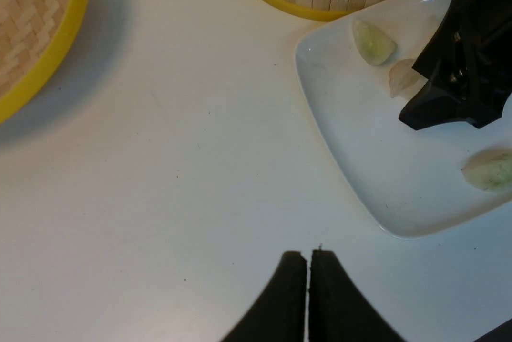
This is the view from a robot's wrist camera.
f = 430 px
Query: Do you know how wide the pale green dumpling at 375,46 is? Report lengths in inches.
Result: around 1.2 inches
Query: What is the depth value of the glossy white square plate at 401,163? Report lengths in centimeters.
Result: around 41.8 centimeters
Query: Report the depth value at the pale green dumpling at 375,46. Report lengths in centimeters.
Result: around 43.6 centimeters
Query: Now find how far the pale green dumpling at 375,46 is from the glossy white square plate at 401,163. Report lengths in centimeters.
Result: around 12.2 centimeters
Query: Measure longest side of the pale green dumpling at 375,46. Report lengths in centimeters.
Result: around 5.0 centimeters
